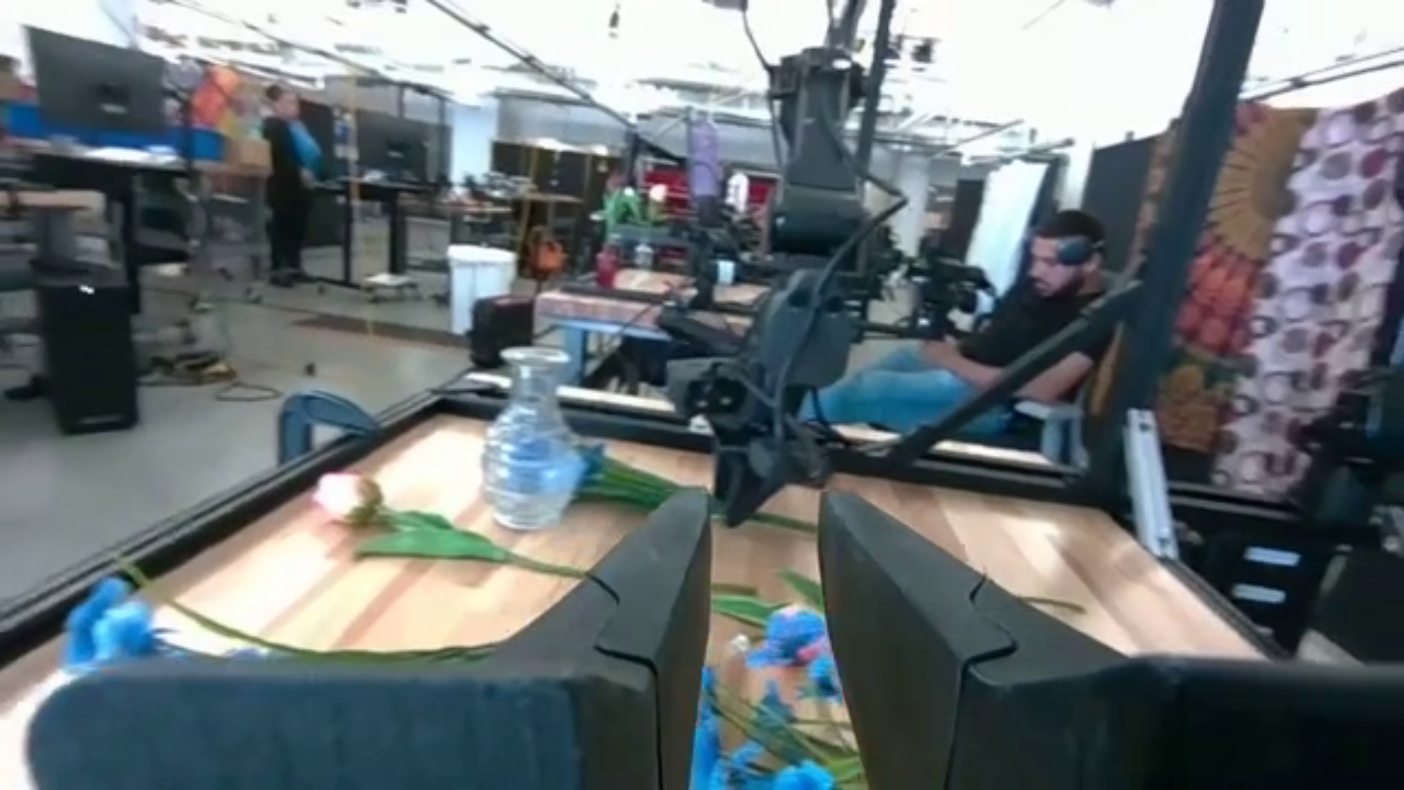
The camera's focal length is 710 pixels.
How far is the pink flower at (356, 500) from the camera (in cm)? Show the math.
Actual size ~ 4.9 cm
Edges: (317, 487), (381, 509)
Size in pixels = sqrt((381 - 317)**2 + (509 - 487)**2) = 68 px
Distance = focal length * actual size / size in pixels = 710 * 4.9 / 68 = 51.2 cm
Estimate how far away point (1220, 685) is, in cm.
3.6
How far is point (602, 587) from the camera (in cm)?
7.2
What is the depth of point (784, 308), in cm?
46.6
